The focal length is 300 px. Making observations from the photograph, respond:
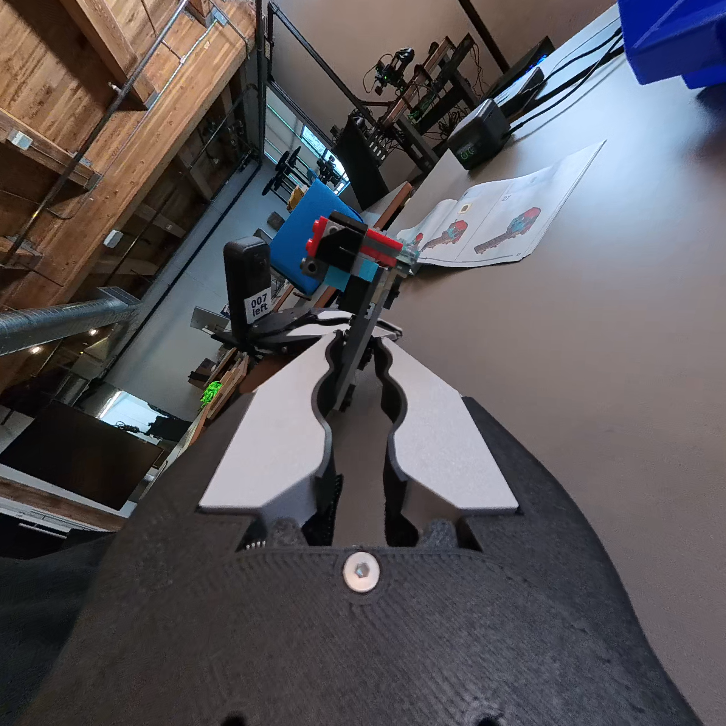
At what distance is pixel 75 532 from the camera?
1.863 metres

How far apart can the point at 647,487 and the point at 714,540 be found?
2.2 cm

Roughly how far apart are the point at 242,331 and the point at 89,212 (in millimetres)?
5170

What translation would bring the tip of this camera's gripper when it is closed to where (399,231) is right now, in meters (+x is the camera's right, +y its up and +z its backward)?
(0.077, 0.258, -0.477)

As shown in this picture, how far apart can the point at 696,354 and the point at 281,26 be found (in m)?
5.448

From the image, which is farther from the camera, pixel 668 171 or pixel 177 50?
pixel 177 50

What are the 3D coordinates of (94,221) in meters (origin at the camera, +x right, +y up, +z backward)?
(-3.416, 1.798, -3.879)

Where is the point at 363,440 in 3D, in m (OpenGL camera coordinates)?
(0.001, -0.074, -0.293)

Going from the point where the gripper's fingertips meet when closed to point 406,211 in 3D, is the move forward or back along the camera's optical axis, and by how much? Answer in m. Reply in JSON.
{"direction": "forward", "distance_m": 0.537}

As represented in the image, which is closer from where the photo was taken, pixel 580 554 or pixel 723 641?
pixel 580 554

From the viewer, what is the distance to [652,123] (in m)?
0.234

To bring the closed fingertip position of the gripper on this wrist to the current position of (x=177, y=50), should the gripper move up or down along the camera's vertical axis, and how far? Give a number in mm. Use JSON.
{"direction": "up", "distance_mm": 3740}

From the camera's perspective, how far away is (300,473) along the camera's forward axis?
7.0 cm

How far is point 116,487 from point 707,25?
8.789 feet

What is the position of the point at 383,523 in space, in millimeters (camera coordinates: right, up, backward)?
(14, -112, -212)

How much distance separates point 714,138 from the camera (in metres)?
0.184

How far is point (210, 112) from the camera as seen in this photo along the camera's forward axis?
4.948 metres

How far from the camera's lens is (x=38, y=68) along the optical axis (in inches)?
105.43

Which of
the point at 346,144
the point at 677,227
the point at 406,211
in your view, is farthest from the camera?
the point at 346,144

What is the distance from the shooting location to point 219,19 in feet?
11.904

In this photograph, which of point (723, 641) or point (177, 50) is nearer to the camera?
point (723, 641)

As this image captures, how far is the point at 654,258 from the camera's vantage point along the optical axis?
0.560ft

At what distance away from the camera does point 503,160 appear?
0.422 meters

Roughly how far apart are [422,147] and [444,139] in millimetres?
426

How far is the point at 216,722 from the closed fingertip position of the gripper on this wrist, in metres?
0.131

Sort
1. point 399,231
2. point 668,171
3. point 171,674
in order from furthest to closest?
point 399,231 > point 668,171 > point 171,674

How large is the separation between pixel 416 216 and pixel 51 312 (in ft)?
15.822
